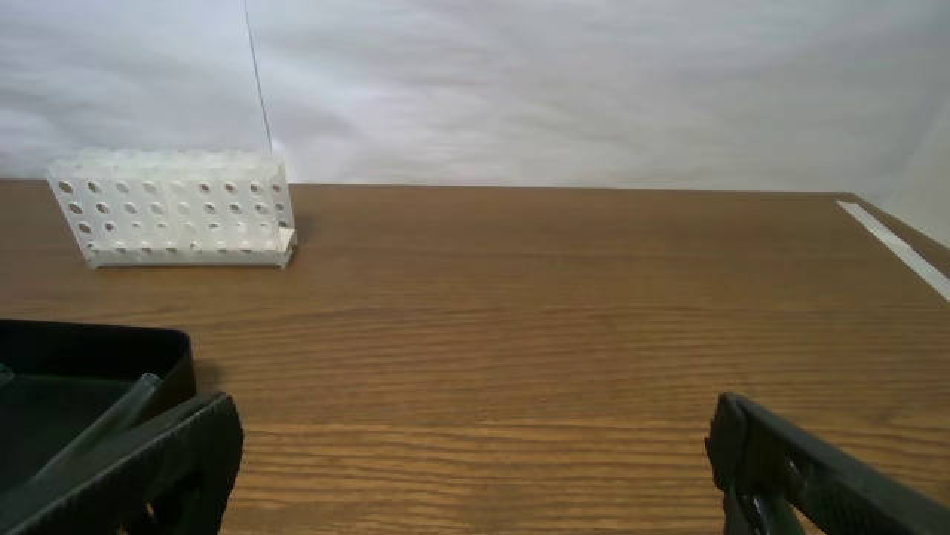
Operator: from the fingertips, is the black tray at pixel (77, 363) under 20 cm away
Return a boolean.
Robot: false
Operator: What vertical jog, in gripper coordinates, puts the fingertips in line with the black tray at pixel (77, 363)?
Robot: down by 14.0 cm
